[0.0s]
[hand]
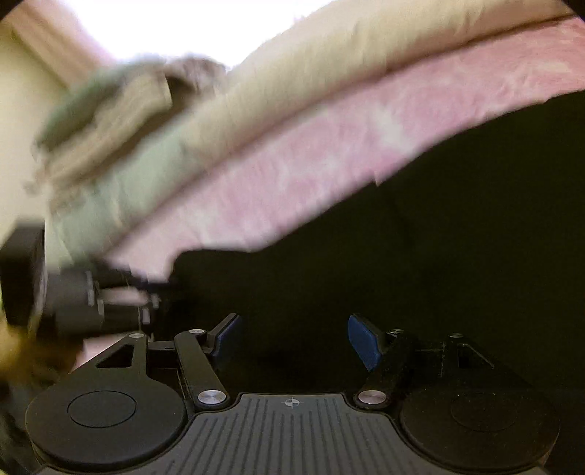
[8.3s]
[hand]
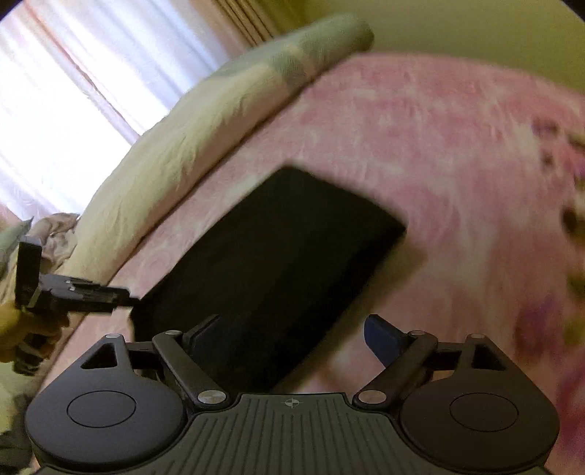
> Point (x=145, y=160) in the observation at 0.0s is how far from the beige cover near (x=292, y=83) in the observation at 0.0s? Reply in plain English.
It comes to 14 inches.
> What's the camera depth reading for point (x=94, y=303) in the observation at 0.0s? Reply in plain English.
Looks like 8 inches.
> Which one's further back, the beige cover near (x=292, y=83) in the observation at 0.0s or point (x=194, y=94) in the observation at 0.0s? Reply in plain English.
Point (x=194, y=94) in the observation at 0.0s is the more distant one.
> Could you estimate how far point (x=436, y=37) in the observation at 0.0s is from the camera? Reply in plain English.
The camera is 12 inches from point (x=436, y=37) in the observation at 0.0s.
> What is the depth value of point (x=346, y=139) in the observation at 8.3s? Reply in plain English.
I'd say 16 inches.
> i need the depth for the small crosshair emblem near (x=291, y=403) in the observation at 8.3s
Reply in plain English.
2 inches from the camera.
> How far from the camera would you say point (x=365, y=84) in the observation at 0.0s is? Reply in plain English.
Estimated at 14 inches.
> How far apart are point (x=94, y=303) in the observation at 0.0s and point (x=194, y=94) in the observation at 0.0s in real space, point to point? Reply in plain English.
Roughly 22 inches.
